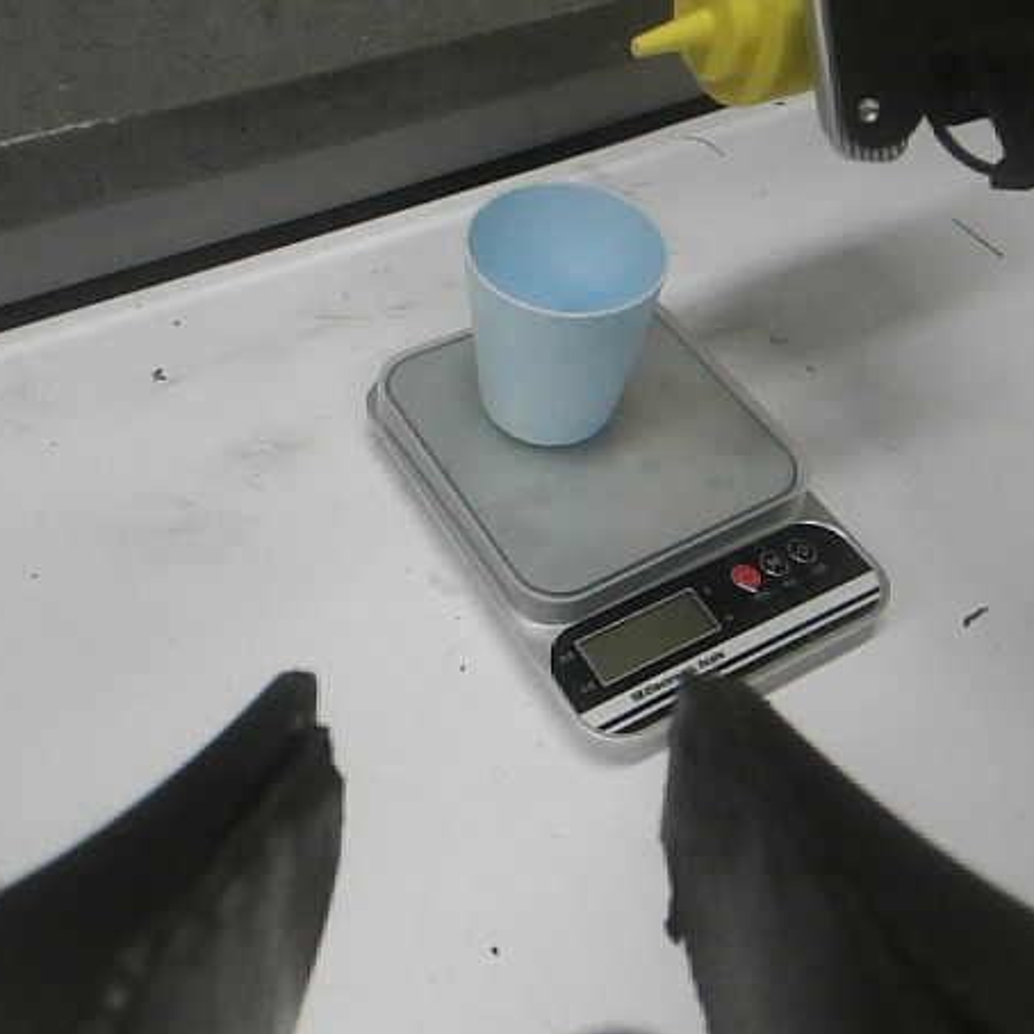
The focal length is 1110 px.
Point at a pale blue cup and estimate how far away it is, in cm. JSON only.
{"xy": [568, 260], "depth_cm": 44.0}
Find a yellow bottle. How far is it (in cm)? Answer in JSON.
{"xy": [745, 46], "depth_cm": 37.6}
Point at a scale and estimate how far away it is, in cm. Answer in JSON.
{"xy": [663, 547], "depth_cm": 42.8}
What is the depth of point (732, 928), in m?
0.101
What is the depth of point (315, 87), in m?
0.522
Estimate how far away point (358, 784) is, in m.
0.396
